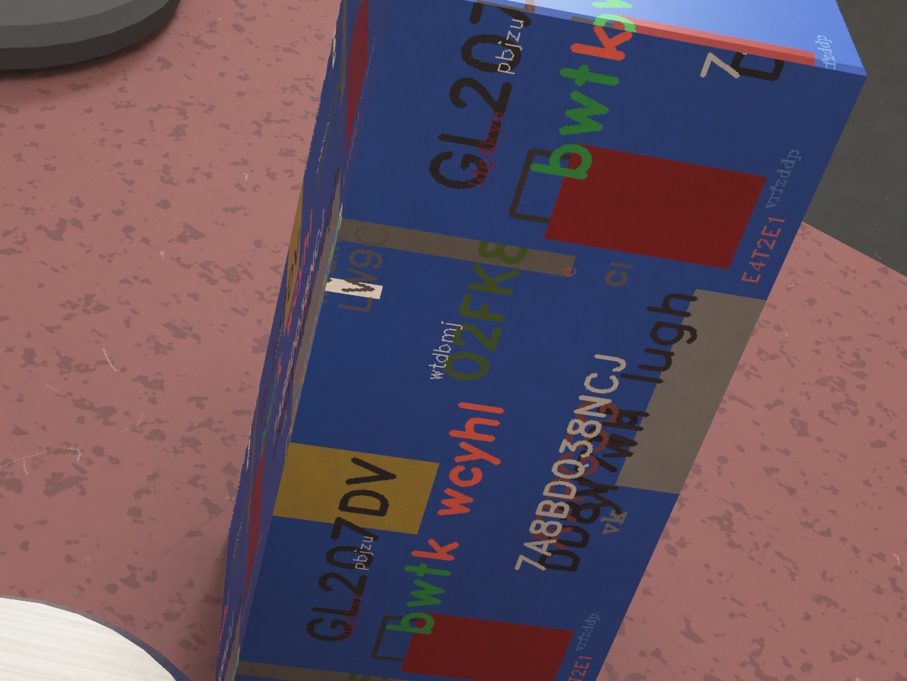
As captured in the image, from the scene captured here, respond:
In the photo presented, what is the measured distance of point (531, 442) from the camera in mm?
292

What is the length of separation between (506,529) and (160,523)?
0.452 ft

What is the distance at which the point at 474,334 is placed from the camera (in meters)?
0.275

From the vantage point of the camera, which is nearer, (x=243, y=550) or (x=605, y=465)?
(x=605, y=465)

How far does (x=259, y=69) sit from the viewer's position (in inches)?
22.86

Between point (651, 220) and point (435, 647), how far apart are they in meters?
0.106

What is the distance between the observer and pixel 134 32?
56.3cm

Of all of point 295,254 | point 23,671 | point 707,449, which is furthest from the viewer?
point 707,449

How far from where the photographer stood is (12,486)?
41.4cm

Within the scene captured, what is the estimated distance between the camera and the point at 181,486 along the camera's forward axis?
42.7 centimetres

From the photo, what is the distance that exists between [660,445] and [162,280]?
0.229 metres

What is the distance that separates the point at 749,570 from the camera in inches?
17.76

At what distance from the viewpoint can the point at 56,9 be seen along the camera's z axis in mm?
547

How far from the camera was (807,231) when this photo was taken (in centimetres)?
58.3

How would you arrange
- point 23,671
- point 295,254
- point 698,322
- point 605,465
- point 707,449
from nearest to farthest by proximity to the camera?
point 23,671
point 698,322
point 605,465
point 295,254
point 707,449

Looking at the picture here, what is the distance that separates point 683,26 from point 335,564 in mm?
122

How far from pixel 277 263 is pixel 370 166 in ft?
0.831

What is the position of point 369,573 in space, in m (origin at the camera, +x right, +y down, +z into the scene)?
(-0.015, 0.043, 0.312)

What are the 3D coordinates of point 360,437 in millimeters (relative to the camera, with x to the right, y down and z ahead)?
(-16, 17, 289)

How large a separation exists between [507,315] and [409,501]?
4.5cm

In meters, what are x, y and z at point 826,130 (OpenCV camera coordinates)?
(0.055, -0.031, 0.252)
